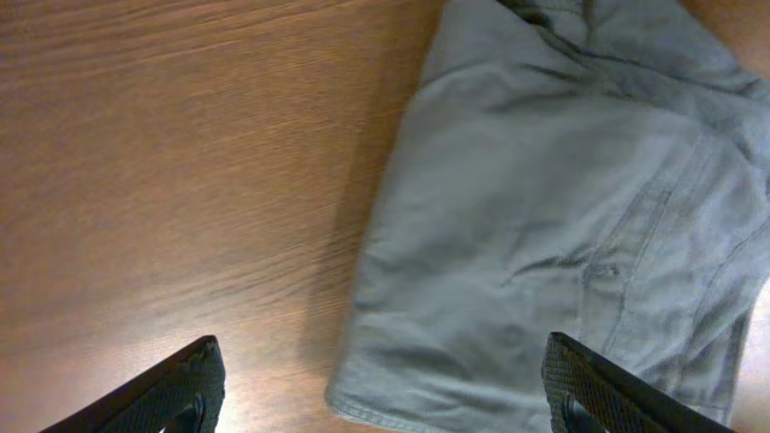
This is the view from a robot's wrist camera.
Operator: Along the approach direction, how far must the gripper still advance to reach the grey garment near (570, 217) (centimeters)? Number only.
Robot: 17.7
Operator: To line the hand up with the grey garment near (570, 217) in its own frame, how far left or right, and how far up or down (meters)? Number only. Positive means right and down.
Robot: (+0.130, +0.049)
